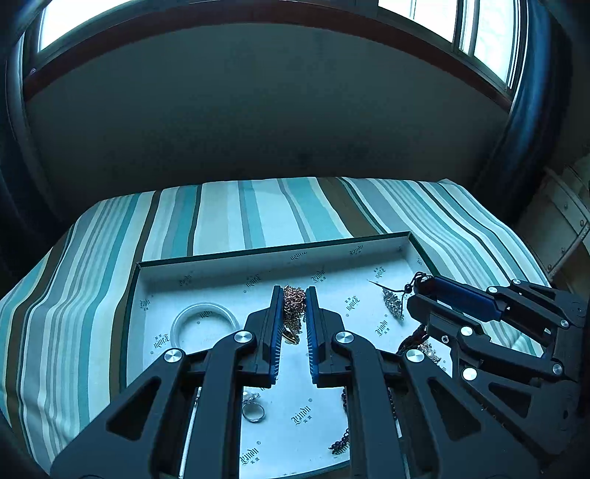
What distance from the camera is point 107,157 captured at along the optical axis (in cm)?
44.8

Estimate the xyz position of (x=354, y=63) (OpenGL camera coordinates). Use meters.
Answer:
(0.161, 0.470, -0.459)

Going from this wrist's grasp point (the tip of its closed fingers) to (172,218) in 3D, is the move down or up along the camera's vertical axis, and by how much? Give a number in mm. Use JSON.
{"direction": "up", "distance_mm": 67}

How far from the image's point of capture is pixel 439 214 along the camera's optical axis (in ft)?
1.317

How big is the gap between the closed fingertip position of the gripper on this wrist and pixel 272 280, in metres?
0.114

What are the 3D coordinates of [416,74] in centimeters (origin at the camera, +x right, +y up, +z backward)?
(38.4, 51.8, -49.4)

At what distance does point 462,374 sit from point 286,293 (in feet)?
0.342

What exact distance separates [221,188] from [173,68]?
1.147 feet

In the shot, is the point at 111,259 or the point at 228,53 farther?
the point at 228,53

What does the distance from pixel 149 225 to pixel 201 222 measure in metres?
0.097

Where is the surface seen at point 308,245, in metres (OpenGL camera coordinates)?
(0.015, -0.007, -0.240)

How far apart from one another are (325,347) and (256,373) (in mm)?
27

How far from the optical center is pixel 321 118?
56.6 centimetres

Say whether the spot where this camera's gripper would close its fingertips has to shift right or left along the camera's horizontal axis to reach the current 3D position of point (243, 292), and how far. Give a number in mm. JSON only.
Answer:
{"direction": "left", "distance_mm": 53}

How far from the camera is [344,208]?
0.372 metres

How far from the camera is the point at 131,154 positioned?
0.474 m

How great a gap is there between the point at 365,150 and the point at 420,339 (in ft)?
2.197

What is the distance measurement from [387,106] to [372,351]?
720mm

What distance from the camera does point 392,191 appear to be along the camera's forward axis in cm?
43.6

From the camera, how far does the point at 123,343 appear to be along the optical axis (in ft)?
0.454

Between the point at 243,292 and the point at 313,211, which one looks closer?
the point at 243,292

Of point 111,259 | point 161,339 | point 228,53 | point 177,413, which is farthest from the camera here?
point 228,53

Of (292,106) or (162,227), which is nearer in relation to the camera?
(162,227)

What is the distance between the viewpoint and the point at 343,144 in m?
0.644

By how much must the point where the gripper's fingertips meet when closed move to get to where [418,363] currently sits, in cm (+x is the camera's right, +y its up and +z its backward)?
(4.2, -0.7, 7.1)

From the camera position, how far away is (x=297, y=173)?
26.81 inches

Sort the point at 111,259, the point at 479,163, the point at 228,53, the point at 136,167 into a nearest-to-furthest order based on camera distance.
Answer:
1. the point at 111,259
2. the point at 228,53
3. the point at 136,167
4. the point at 479,163
